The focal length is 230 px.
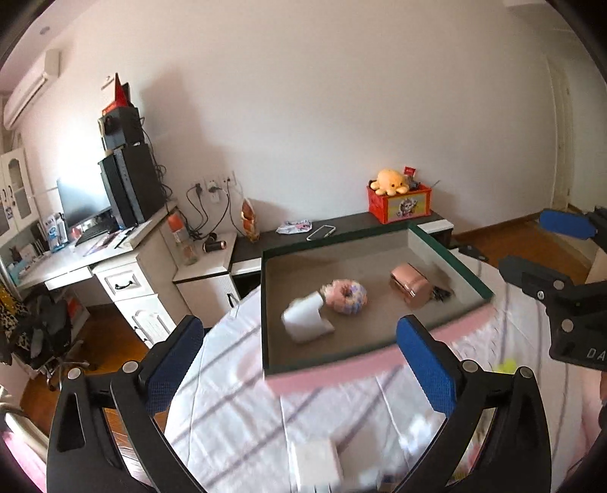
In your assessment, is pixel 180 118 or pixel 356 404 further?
pixel 180 118

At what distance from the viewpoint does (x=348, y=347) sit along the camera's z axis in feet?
0.849

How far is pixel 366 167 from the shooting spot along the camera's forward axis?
124.3 cm

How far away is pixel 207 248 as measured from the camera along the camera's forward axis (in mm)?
1150

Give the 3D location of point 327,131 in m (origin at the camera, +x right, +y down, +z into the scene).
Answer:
(0.159, -0.627, 1.128)

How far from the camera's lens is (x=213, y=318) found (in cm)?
114.7

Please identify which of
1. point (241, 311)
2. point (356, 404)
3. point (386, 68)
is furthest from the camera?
point (386, 68)

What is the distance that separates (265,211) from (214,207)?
11.49 inches

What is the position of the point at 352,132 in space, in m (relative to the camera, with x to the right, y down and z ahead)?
(0.299, -0.640, 1.139)

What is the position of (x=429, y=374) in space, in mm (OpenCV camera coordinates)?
(50, 47, 69)

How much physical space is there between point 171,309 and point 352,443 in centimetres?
101.4

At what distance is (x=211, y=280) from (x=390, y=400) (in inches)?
38.10

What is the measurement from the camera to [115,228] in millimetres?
936

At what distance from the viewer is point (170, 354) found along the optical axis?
0.239 ft

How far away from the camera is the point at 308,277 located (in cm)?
39.3

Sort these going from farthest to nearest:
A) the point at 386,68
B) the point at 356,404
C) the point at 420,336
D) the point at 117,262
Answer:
the point at 386,68
the point at 117,262
the point at 356,404
the point at 420,336

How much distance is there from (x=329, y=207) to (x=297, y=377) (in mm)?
1202

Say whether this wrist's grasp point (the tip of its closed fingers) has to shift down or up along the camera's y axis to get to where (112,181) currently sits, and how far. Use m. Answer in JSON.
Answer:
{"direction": "up", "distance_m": 0.339}

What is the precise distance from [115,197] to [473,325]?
1238 millimetres

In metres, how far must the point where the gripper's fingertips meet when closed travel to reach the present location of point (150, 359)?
0.084

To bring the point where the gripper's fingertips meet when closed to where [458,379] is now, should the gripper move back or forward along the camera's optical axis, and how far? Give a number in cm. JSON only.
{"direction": "back", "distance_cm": 7.5}

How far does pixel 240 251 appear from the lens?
118.5 centimetres

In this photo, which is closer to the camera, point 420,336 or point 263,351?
point 420,336

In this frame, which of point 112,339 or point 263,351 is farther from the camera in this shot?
point 112,339

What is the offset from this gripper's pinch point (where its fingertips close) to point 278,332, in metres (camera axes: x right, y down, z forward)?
(-0.025, 0.074, 0.164)

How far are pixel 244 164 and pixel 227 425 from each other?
1.181m

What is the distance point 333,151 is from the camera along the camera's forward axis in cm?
118.2
